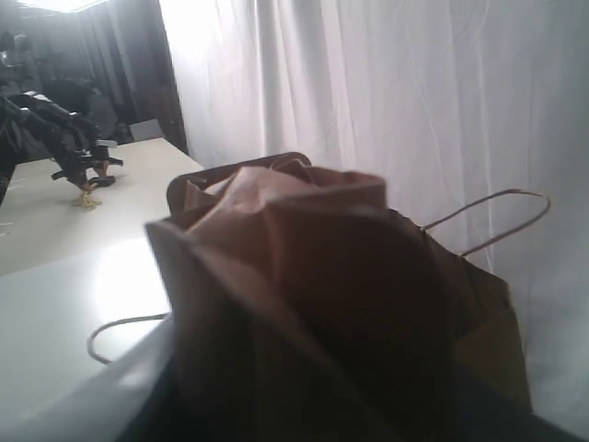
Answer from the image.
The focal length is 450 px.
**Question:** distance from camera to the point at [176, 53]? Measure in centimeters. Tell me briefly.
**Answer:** The point at [176, 53] appears at a camera distance of 176.9 cm.

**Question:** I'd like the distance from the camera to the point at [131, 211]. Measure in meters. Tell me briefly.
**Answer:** The point at [131, 211] is at a depth of 1.341 m.

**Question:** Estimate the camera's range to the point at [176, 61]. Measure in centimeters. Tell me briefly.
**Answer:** Along the camera's viewing axis, the point at [176, 61] is 179.7 cm out.

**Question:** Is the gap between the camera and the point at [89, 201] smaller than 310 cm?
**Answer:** Yes

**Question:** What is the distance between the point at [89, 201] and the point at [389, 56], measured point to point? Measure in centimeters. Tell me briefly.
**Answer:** The 3D distance between the point at [89, 201] and the point at [389, 56] comes to 115.2 cm.

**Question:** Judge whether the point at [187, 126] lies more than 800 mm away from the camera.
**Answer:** Yes

